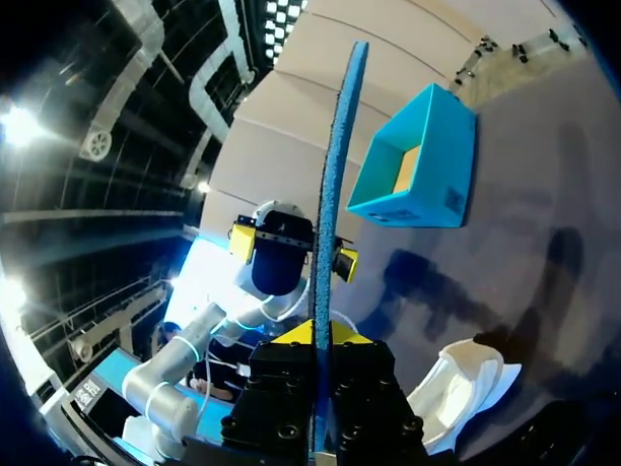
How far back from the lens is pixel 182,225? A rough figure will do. roughly 545 centimetres
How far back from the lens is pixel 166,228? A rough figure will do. roughly 502 centimetres
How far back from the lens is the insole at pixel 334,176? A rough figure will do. roughly 8 centimetres
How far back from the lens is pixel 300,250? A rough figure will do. roughly 27 centimetres
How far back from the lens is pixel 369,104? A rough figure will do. roughly 188 centimetres
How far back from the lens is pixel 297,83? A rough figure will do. roughly 180 centimetres
